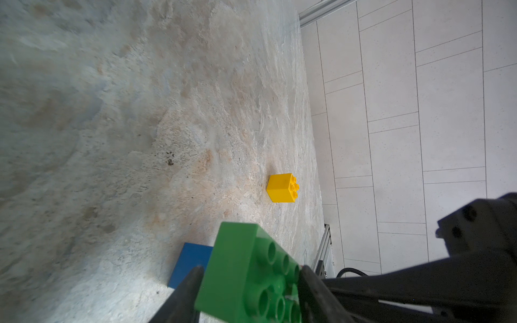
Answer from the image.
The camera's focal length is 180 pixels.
<question>remaining TCP advance to the blue brick at x=190, y=260?</question>
<answer>30 mm</answer>
<question>Should the end effector go left or right so it's aligned with the blue brick at x=190, y=260?</question>
<answer>left</answer>
